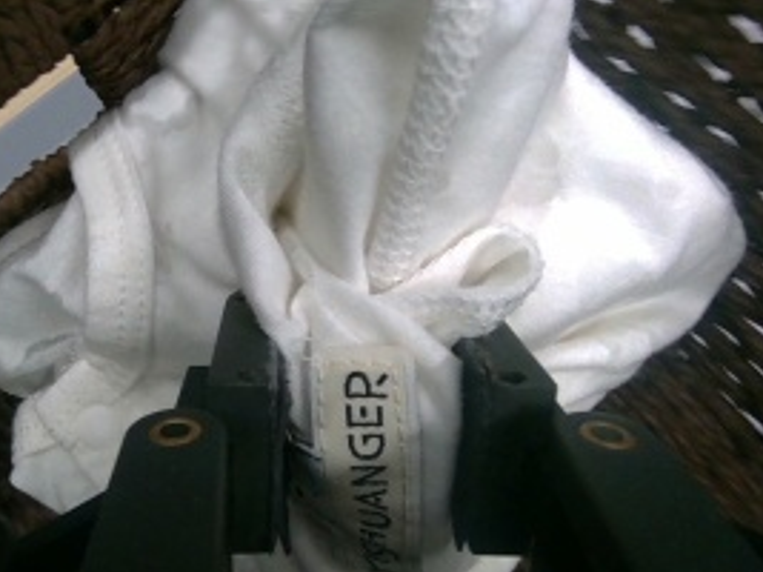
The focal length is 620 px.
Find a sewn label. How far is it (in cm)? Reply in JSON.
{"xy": [361, 376], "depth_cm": 8.5}
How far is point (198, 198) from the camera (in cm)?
10.6
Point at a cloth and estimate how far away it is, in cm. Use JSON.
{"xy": [375, 164], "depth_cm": 8.6}
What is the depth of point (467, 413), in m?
0.082
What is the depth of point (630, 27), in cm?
11.2
